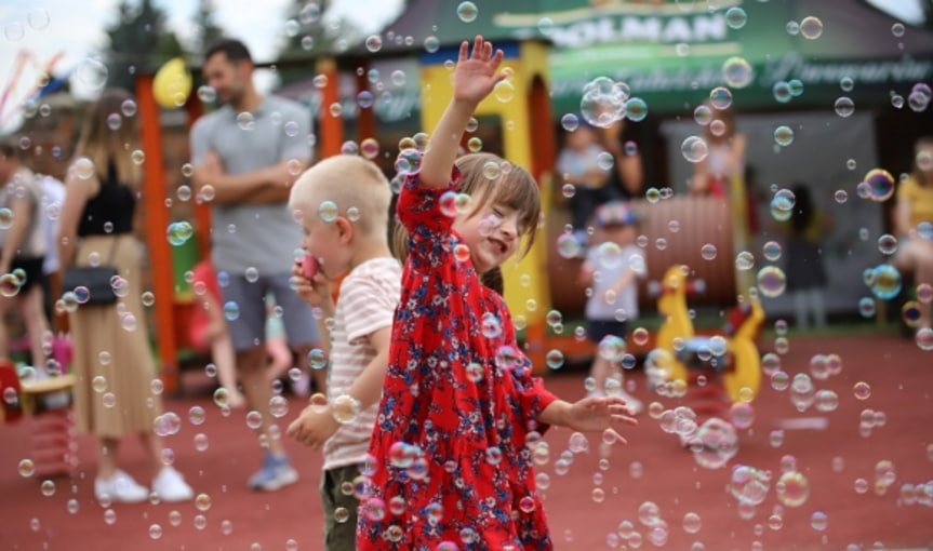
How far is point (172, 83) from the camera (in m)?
8.66
